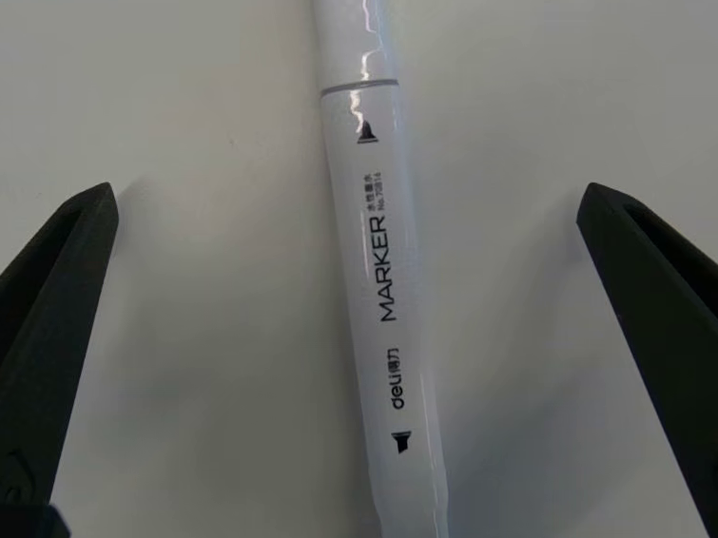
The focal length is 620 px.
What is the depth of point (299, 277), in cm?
13.5
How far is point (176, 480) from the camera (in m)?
0.14
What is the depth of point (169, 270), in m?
0.14
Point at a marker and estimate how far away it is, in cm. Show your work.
Position in the image: (358, 79)
Edge pixels: (339, 232), (413, 223)
Apparent span = √((413 - 339)² + (232 - 223)²) = 75 px
True span ≈ 1.5 cm
Distance from the camera = focal length × true span / apparent span = 620 × 1.5 / 75 = 12.4 cm
